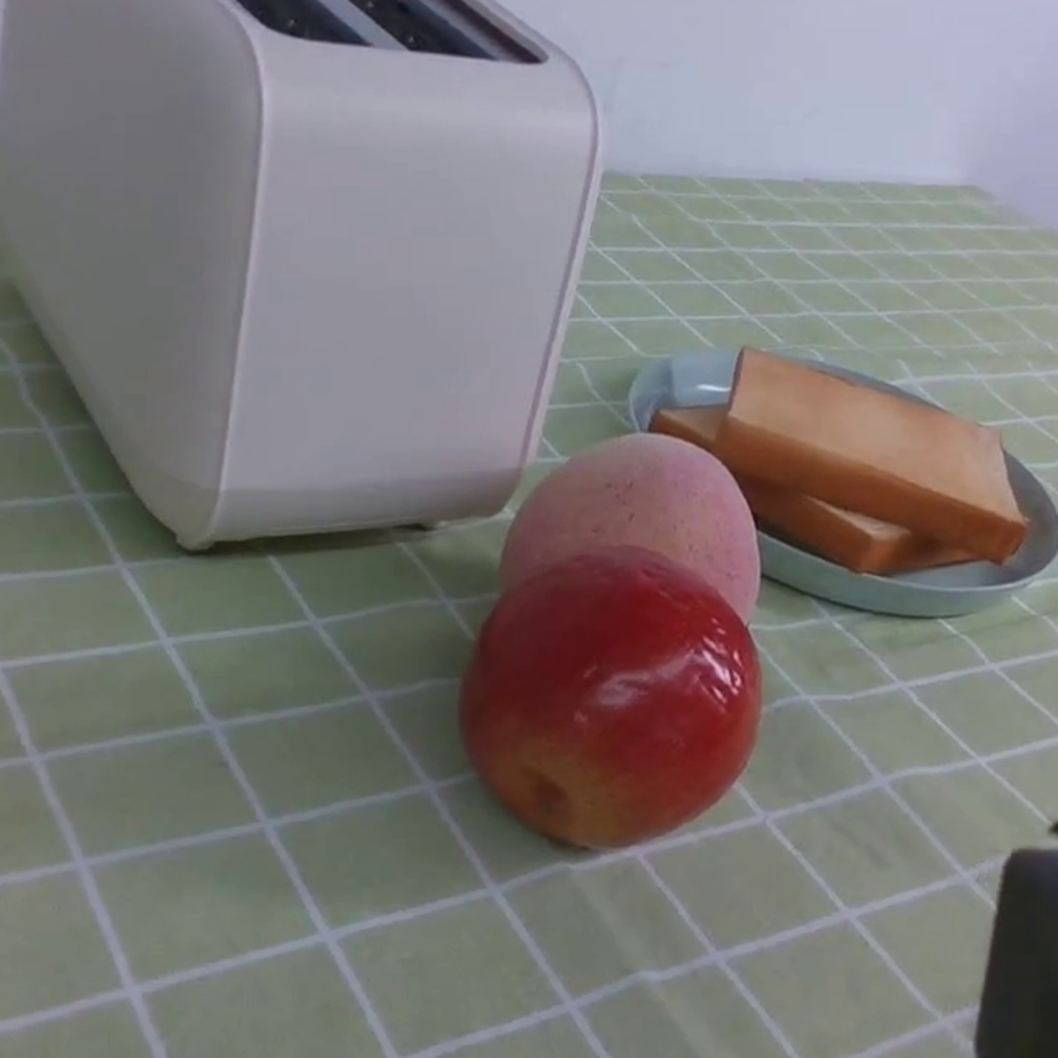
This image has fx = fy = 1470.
Query: Tell me the x, y and z of the red apple as seen from the camera, in inches, with x right, y down, z forward.
Result: (0.8, 0.9, 13.9)
